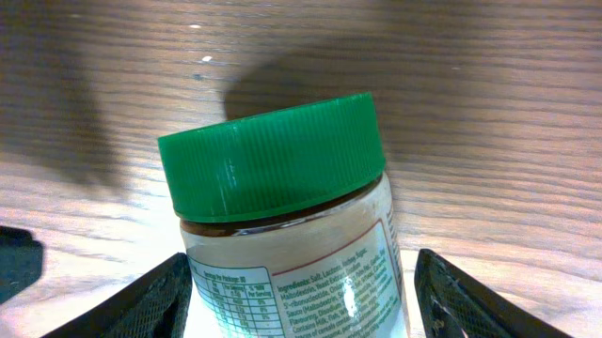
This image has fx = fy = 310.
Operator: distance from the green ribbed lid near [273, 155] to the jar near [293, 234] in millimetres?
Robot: 18 mm
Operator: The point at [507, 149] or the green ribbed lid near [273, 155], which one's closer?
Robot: the green ribbed lid near [273, 155]
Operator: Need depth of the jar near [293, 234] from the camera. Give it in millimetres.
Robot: 68 mm
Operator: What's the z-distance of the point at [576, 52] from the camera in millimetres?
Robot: 118 mm
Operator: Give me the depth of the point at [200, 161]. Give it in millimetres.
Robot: 71 mm
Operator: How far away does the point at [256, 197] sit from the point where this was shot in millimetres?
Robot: 67 mm
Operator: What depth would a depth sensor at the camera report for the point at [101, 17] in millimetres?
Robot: 125 mm
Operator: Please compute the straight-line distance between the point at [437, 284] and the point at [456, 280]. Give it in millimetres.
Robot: 4 mm
